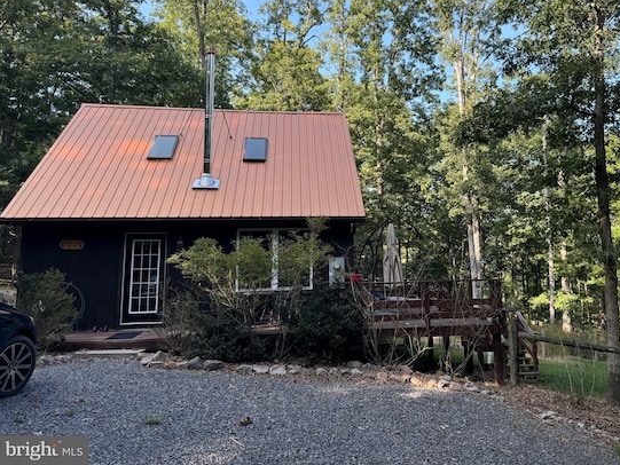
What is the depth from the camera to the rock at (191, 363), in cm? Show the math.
Opposite edges: (181, 364), (202, 364)
Real size across the view ≈ 31.8 cm
Apparent size = 202 − 181 = 21 px
Focal length ≈ 460 px
Distance = focal length × real size ÷ apparent size = 460 × 31.8 ÷ 21 = 696.6 cm
